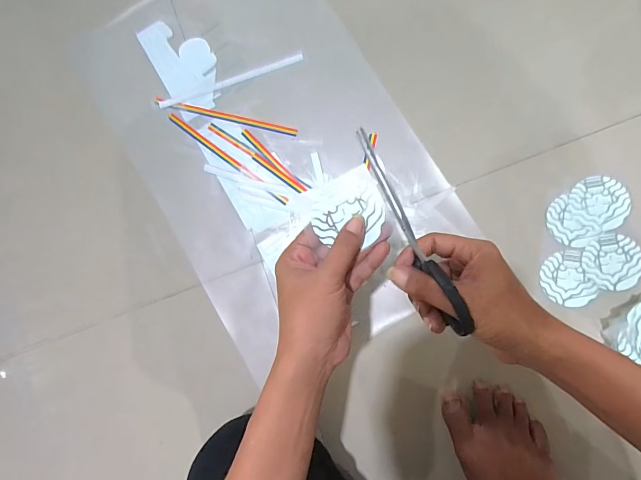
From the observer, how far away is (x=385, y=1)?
492 millimetres

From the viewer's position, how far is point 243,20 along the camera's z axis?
536mm

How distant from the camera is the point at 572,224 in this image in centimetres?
46.1

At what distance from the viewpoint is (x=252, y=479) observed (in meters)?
0.295

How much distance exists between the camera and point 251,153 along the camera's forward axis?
52.7 cm

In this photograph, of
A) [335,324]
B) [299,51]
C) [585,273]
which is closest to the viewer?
[335,324]

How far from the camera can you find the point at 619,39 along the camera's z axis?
0.458 meters

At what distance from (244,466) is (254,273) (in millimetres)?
256

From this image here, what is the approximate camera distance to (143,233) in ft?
1.825

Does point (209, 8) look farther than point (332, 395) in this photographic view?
Yes

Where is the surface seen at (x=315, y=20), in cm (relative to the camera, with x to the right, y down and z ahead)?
(-0.7, -30.3, 51.5)

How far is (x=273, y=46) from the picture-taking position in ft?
1.739

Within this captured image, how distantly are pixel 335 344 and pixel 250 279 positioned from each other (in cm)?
22.0

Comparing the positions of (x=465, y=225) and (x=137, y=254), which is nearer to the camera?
(x=465, y=225)

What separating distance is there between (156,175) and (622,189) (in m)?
0.612

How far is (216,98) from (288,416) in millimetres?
442

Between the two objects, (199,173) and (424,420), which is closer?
(424,420)

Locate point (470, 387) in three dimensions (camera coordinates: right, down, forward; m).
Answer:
(0.187, 0.184, 0.466)

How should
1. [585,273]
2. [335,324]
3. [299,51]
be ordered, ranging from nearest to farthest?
[335,324], [585,273], [299,51]

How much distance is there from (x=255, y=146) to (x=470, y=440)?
0.459 meters

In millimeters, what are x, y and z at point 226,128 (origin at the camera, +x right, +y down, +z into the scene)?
(-134, -160, 534)

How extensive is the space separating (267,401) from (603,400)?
10.28 inches

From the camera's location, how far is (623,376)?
0.915 feet
